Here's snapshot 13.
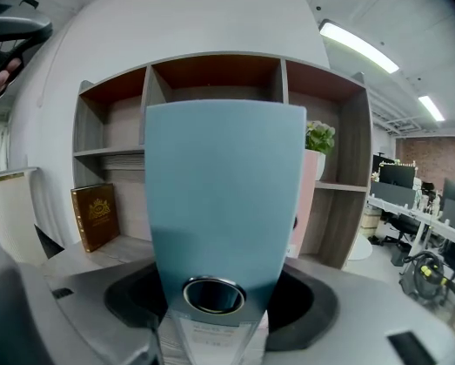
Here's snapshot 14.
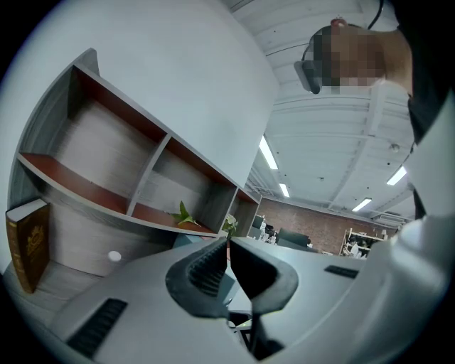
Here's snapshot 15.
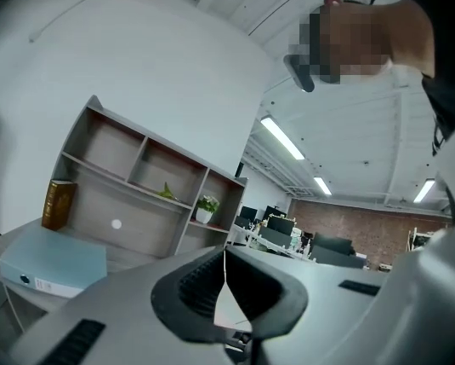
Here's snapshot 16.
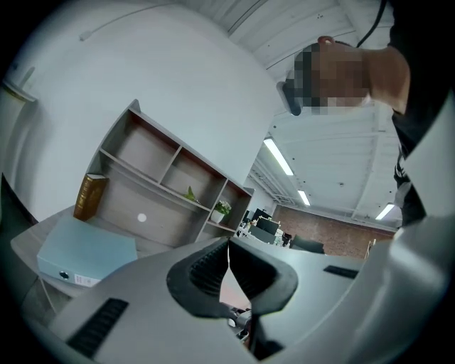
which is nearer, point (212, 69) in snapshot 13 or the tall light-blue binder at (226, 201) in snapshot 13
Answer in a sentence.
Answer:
The tall light-blue binder at (226, 201) in snapshot 13 is the nearer one.
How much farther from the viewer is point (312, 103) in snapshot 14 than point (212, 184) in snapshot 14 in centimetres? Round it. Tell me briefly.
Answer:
56 centimeters.
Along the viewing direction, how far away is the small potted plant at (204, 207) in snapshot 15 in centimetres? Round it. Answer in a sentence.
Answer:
The depth is 63 centimeters.
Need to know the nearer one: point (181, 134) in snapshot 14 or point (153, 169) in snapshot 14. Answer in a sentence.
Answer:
The closer one is point (153, 169) in snapshot 14.
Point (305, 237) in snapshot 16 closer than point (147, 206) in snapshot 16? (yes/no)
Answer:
No
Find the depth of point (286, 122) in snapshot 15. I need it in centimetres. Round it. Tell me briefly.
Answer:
Estimated at 211 centimeters.
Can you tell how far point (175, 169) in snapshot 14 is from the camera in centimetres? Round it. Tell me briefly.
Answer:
About 37 centimeters from the camera.
